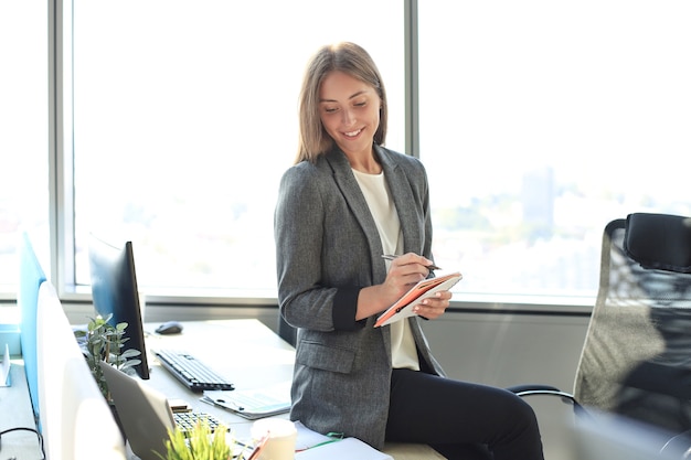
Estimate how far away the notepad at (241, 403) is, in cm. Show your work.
Edges: (201, 399), (290, 389)
Real span ~ 23.7 cm
Span in pixels = sqrt((290 - 201)**2 + (399 - 389)**2) = 90 px
Focal length ~ 850 px
Distance from the camera = focal length * real span / span in pixels = 850 * 23.7 / 90 = 223.8 cm
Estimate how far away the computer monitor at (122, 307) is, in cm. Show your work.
Edges: (127, 240), (144, 380)
Real span ~ 33.7 cm
Span in pixels = sqrt((144 - 127)**2 + (380 - 240)**2) = 141 px
Distance from the camera = focal length * real span / span in pixels = 850 * 33.7 / 141 = 203.2 cm
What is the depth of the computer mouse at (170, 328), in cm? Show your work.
Edges: (155, 329), (183, 328)
Real span ~ 10.1 cm
Span in pixels = sqrt((183 - 155)**2 + (329 - 328)**2) = 28 px
Distance from the camera = focal length * real span / span in pixels = 850 * 10.1 / 28 = 306.6 cm
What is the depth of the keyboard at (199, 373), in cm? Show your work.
Edges: (155, 352), (234, 388)
Real span ~ 25.4 cm
Span in pixels = sqrt((234 - 155)**2 + (388 - 352)**2) = 87 px
Distance from the camera = focal length * real span / span in pixels = 850 * 25.4 / 87 = 248.2 cm
